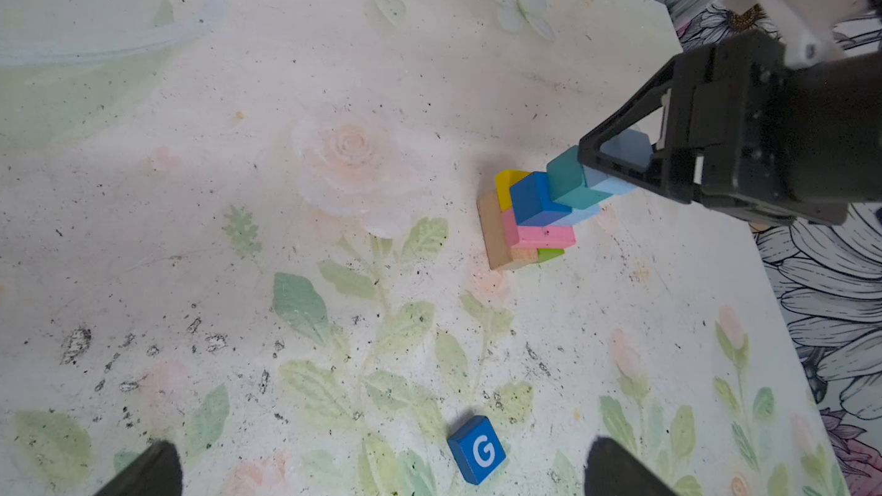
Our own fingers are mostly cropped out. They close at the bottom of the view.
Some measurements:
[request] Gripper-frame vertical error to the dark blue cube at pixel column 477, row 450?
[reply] 0.17 meters down
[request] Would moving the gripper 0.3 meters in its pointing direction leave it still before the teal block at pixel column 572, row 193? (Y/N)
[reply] N
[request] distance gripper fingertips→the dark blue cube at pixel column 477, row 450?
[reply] 0.22 meters
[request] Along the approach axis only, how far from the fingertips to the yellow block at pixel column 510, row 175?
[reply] 0.26 meters
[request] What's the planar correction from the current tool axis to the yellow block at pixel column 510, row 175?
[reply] 0.10 meters right, 0.03 meters down
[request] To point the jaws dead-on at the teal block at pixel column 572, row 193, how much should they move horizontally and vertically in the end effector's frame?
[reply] 0.13 meters right, 0.02 meters down
